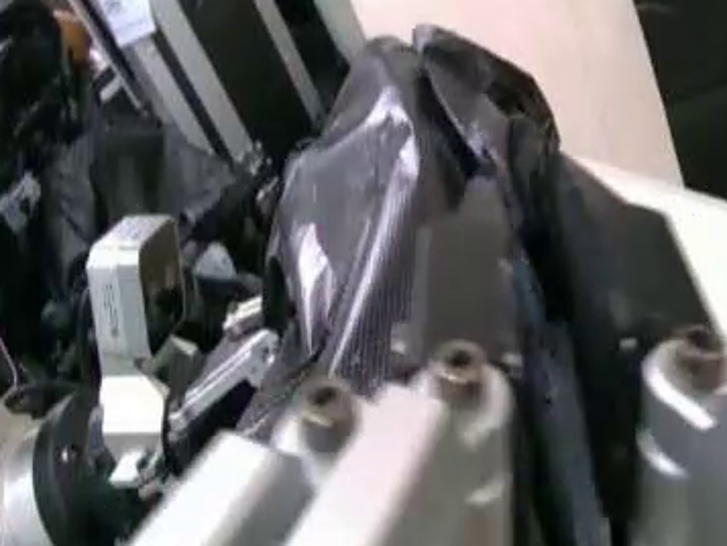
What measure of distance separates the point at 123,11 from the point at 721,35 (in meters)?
0.966

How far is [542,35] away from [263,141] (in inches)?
30.89

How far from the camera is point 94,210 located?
3.351ft

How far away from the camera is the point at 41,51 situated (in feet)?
3.650

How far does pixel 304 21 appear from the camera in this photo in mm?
1303

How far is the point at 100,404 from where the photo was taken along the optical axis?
1.062ft

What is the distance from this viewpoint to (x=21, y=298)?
3.416 ft

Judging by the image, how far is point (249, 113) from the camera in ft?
4.097

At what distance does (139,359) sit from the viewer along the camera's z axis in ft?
1.042

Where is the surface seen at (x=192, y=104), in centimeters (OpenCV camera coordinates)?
(-29.7, -22.3, 119.5)

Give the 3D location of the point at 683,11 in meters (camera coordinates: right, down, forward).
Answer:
(0.197, -0.121, 0.378)

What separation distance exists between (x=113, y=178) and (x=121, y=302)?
78.5cm

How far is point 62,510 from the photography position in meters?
0.328

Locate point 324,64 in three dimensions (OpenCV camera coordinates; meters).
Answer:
(-0.079, -0.325, 1.372)

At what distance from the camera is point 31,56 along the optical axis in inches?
43.09
